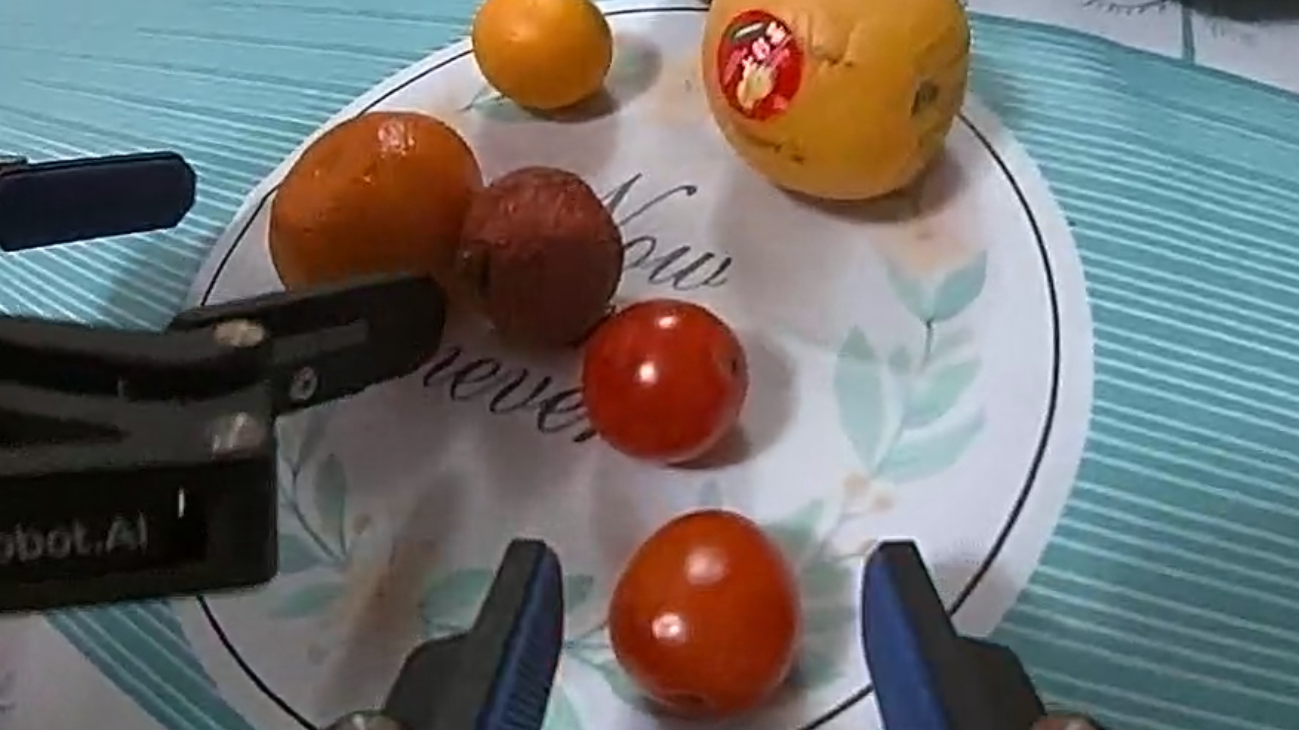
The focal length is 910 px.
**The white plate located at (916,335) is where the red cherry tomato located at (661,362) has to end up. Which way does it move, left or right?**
Right

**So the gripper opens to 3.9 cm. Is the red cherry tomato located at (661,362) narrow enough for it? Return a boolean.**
True

